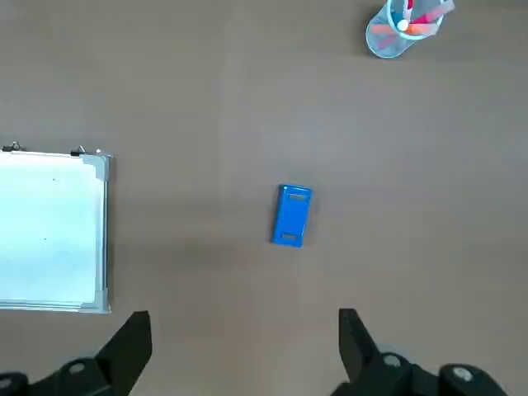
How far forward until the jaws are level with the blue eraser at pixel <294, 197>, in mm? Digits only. 414
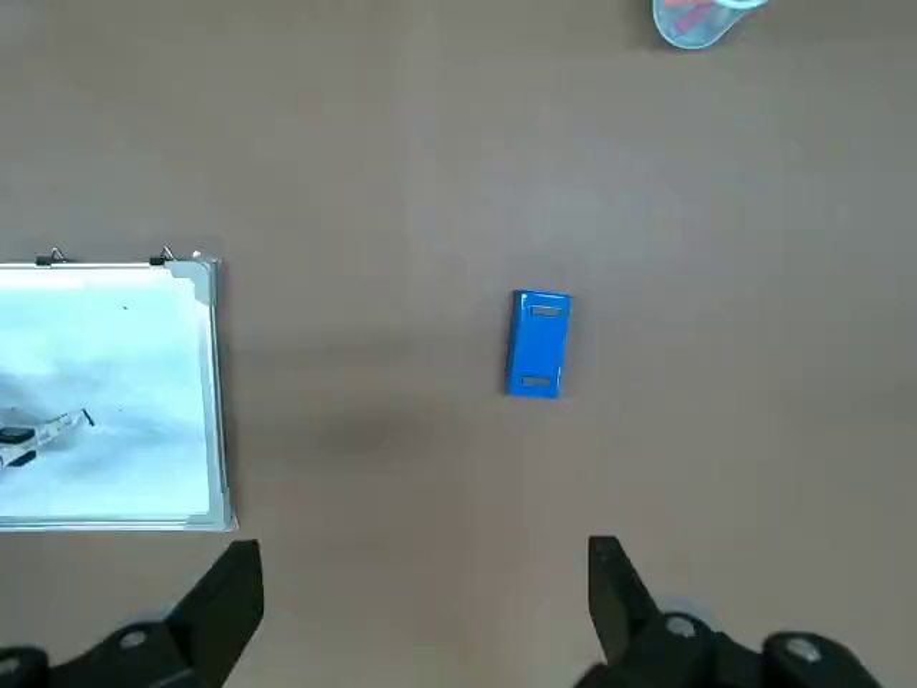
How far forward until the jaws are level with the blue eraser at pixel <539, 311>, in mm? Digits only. 409
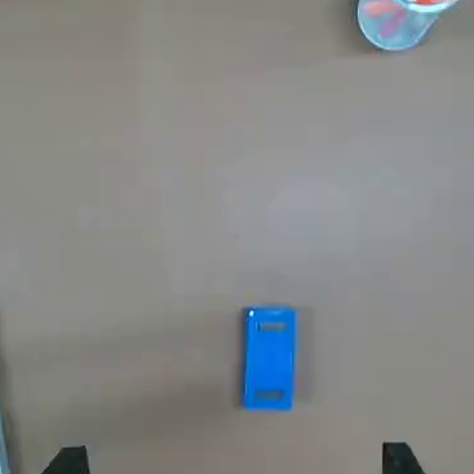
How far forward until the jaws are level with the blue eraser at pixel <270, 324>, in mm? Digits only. 373
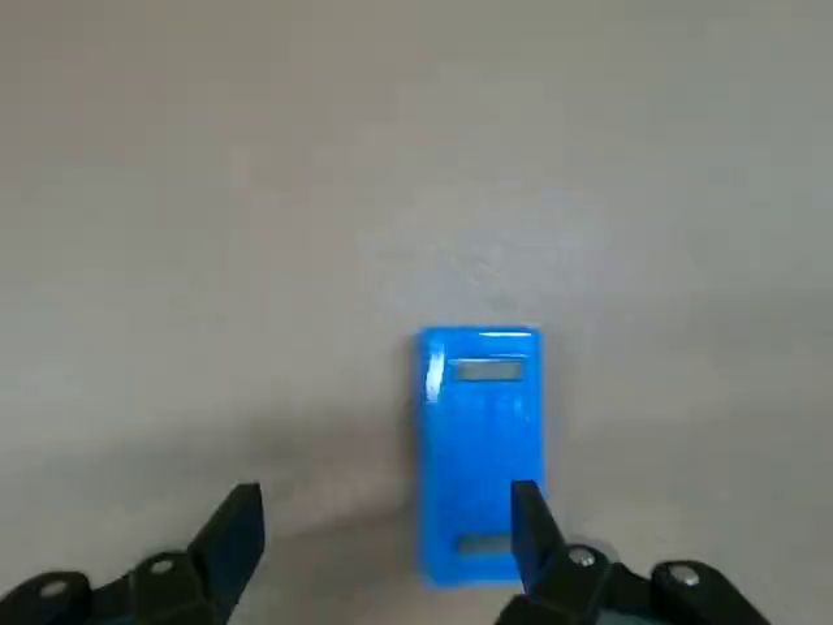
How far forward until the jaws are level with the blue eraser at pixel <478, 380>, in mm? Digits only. 74
